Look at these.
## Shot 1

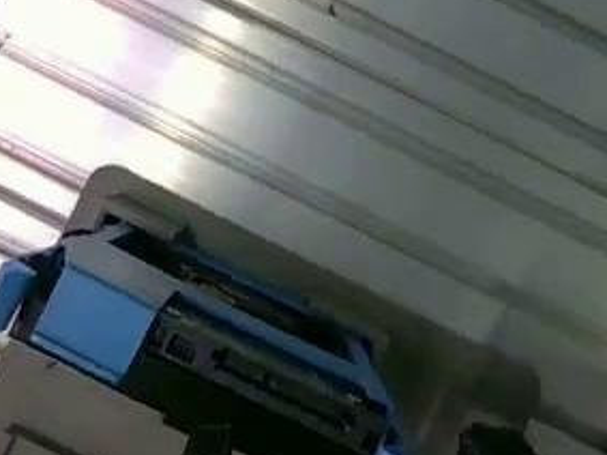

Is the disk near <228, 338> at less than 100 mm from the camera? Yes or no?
no
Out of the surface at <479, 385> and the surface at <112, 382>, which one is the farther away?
the surface at <479, 385>
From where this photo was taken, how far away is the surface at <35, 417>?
373 mm
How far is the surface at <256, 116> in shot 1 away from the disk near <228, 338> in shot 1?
160 mm
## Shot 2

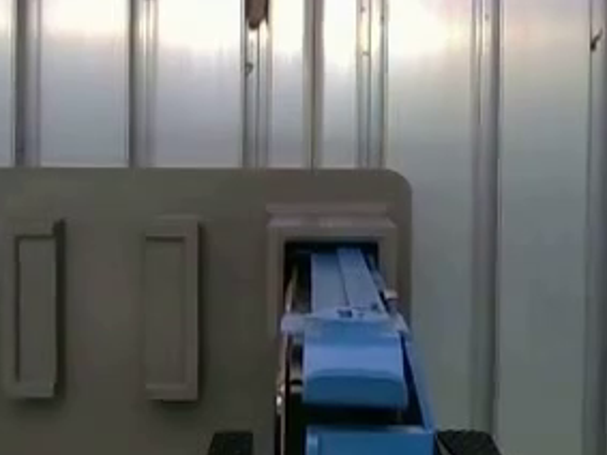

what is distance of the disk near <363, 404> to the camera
149 mm
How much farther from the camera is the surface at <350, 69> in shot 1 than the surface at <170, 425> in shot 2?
79 mm
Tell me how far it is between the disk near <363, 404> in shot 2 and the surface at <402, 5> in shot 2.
178 mm
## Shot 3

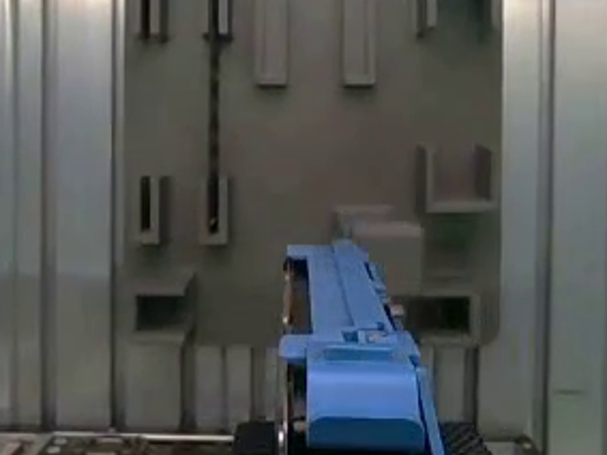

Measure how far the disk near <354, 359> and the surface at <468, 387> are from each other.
365 mm
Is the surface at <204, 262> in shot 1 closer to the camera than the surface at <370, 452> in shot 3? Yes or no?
no
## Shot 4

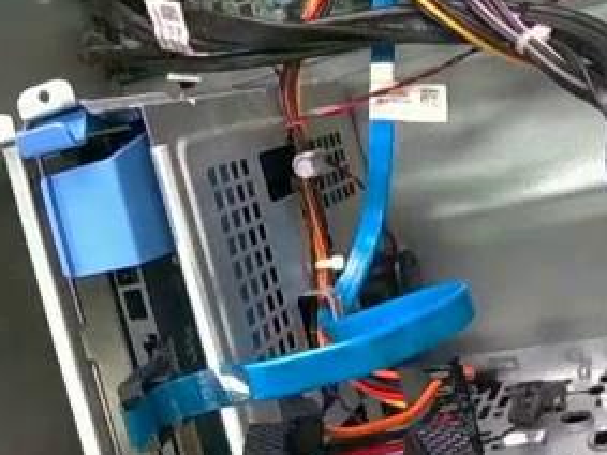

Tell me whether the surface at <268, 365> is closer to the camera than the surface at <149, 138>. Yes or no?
yes
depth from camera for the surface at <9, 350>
280 mm
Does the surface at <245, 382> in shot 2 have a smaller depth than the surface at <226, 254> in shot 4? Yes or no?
no
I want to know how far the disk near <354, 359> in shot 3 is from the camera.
144 mm
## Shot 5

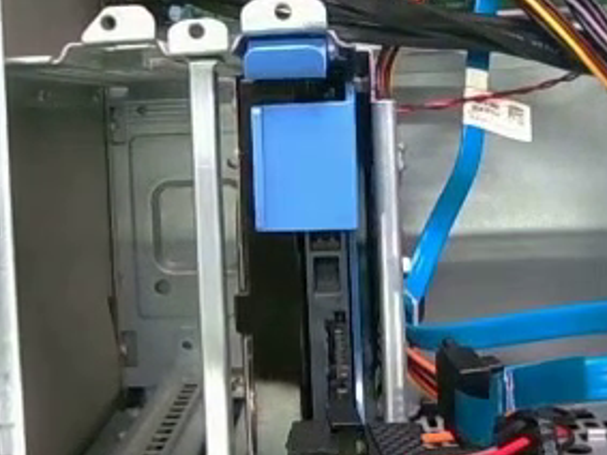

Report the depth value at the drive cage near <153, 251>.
335 mm
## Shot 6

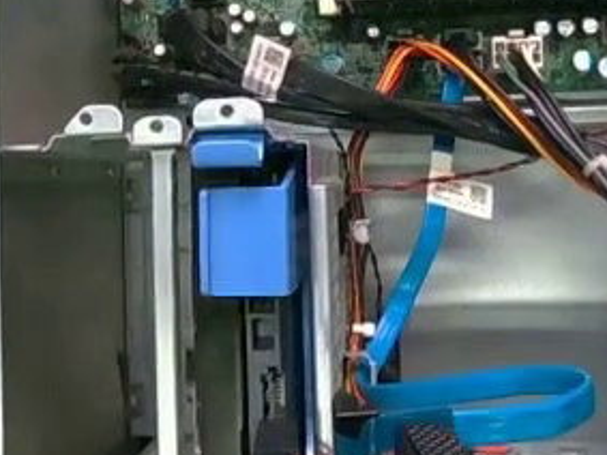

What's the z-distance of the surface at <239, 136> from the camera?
207 mm
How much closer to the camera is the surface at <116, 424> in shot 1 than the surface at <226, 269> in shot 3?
104 mm
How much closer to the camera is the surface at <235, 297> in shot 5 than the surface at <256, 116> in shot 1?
191 mm
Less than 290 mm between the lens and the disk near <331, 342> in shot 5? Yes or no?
yes
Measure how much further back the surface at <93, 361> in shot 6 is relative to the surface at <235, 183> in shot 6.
115 mm
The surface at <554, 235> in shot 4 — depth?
323 mm
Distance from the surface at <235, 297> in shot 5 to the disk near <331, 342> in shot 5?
23 mm
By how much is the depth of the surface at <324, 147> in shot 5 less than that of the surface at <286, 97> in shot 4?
100 mm
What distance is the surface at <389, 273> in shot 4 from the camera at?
303 mm
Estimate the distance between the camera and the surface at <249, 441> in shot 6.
216 mm
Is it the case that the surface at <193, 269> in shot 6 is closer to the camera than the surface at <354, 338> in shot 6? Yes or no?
yes
